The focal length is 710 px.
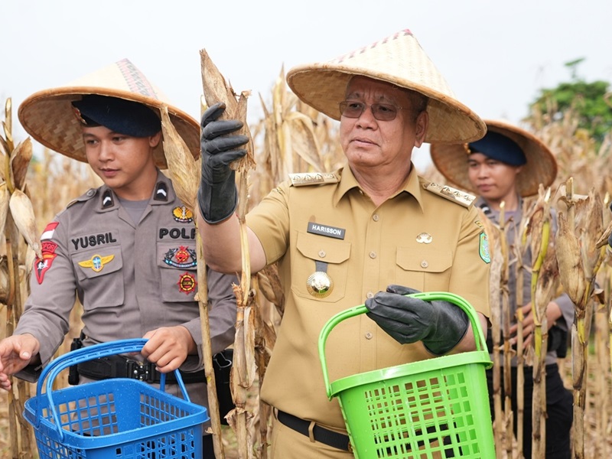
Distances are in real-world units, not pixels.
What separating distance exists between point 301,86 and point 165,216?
593 millimetres

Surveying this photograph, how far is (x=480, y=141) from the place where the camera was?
327 centimetres

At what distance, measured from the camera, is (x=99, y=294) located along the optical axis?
7.21 ft

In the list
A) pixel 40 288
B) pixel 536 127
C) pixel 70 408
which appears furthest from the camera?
pixel 536 127

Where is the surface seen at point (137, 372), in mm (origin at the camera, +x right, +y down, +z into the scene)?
(-488, 413, 2074)

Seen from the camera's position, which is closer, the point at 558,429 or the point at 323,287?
the point at 323,287

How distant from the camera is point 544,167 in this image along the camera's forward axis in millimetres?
3338

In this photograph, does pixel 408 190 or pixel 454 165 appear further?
pixel 454 165

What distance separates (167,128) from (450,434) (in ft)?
3.29

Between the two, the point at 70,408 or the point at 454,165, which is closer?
the point at 70,408

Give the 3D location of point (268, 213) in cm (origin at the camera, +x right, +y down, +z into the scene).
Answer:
(-10, -4, 197)

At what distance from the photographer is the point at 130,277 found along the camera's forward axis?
2194mm

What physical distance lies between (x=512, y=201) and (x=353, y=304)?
67.0 inches

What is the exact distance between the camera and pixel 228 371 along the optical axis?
223cm

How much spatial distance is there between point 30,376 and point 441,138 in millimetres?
1443

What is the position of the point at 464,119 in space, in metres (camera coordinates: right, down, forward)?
(0.48, -0.33, 2.16)

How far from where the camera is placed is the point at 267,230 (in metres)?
1.94

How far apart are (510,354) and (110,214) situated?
1.60m

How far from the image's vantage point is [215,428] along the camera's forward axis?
190cm

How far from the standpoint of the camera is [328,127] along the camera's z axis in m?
5.04

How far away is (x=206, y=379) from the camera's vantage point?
1.90 metres

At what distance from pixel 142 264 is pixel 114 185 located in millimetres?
262

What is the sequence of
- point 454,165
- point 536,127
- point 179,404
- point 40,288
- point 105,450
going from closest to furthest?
point 105,450 → point 179,404 → point 40,288 → point 454,165 → point 536,127
